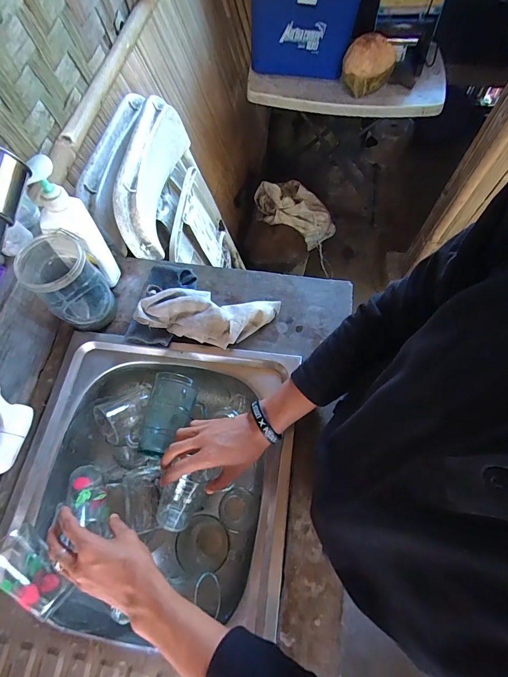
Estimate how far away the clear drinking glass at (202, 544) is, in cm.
55.3
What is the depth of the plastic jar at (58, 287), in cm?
58.1
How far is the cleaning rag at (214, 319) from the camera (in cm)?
60.1
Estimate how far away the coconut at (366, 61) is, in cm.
120.2
